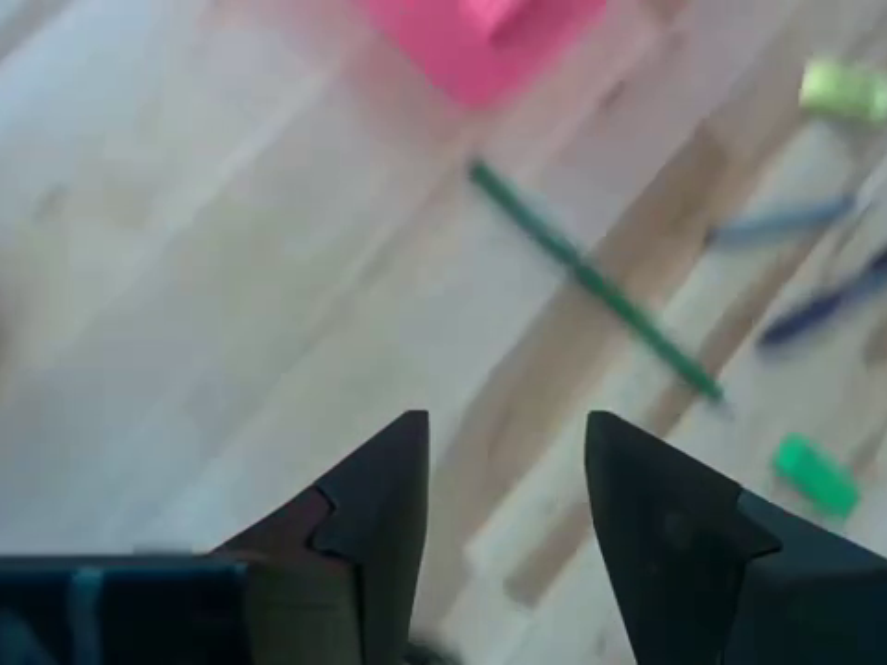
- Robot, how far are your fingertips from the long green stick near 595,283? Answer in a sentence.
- It's 0.183 m.
